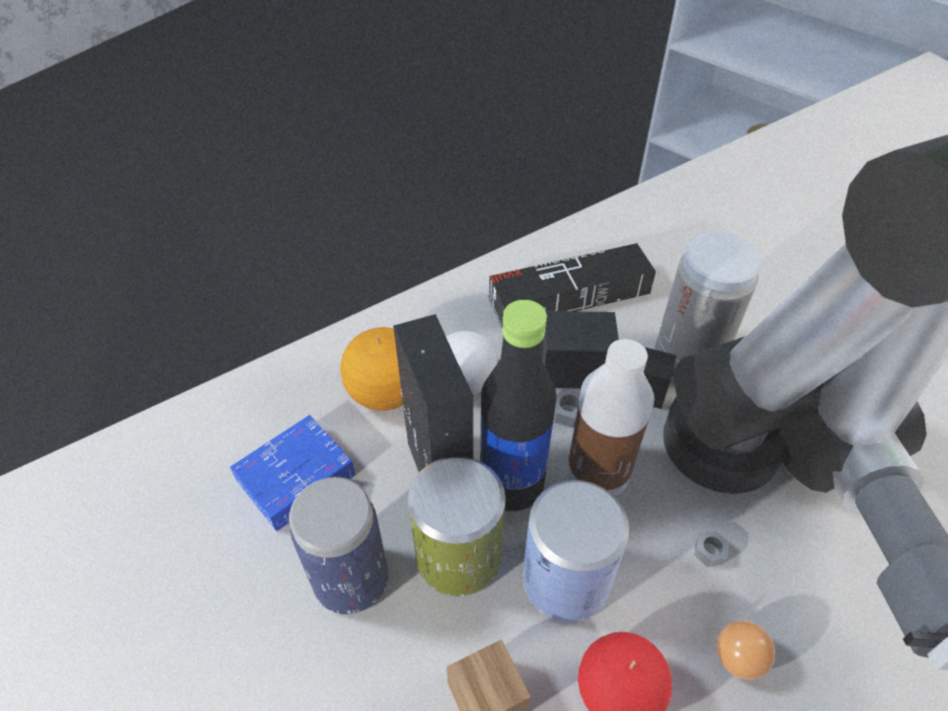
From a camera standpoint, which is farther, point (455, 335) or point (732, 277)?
point (455, 335)

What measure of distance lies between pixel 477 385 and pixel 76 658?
407 mm

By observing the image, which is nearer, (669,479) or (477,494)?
(477,494)

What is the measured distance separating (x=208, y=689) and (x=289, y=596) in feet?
0.297

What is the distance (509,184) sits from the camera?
2.377 meters

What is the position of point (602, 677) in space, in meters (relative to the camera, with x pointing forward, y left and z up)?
(0.539, -0.092, -0.230)

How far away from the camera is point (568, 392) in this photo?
75.0cm

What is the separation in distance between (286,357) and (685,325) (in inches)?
16.12

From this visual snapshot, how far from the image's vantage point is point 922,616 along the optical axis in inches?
20.74

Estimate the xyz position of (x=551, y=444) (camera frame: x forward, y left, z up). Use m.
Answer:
(0.731, -0.075, -0.087)

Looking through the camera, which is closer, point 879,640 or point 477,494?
point 477,494

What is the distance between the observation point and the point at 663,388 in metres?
0.733

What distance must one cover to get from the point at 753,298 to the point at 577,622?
0.435 metres

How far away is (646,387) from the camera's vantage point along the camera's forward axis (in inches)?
23.66

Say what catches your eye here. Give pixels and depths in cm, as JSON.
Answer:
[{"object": "bottle", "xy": [518, 408], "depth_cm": 57.1}, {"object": "box", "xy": [289, 468], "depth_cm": 68.4}]

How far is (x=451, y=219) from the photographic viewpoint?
226.9 cm

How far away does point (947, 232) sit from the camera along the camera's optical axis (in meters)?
0.375

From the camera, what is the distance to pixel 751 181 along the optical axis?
0.989 metres
